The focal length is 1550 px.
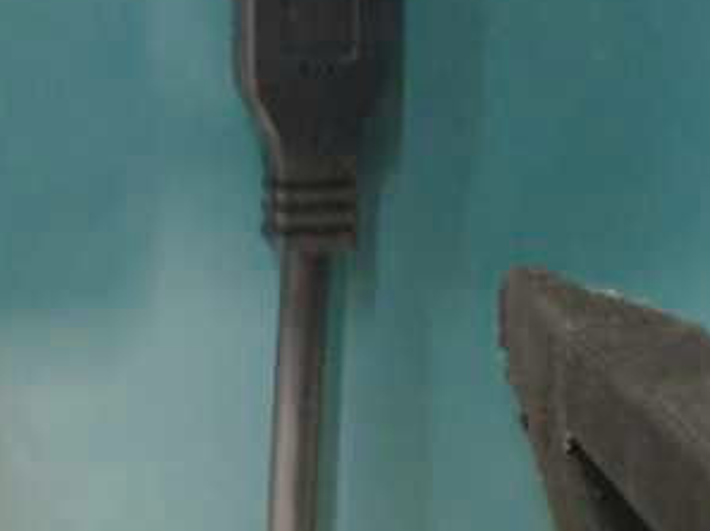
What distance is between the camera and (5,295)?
17.1 centimetres

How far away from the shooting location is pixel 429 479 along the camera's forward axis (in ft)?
0.601

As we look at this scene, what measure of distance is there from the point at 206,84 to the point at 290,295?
0.081 ft

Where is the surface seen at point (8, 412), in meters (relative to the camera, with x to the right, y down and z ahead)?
(-0.040, 0.017, 0.175)

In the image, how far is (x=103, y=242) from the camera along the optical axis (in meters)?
0.170

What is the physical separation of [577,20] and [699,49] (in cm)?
1.3

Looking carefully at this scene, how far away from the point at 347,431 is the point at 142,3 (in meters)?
0.055

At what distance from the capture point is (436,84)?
0.166 m

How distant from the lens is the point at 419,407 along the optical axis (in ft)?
0.589

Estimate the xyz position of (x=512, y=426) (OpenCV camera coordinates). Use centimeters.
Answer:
(1.8, 1.9, 18.1)

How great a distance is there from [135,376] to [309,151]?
37 millimetres

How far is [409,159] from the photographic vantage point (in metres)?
0.169

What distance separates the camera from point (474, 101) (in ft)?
0.548

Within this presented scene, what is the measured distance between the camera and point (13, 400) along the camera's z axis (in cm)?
17.5

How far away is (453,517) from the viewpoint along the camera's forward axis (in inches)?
7.29

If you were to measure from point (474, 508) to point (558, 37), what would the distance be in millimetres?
57

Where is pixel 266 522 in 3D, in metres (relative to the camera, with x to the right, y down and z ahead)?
(-0.011, 0.031, 0.184)

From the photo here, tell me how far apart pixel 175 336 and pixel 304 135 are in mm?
32
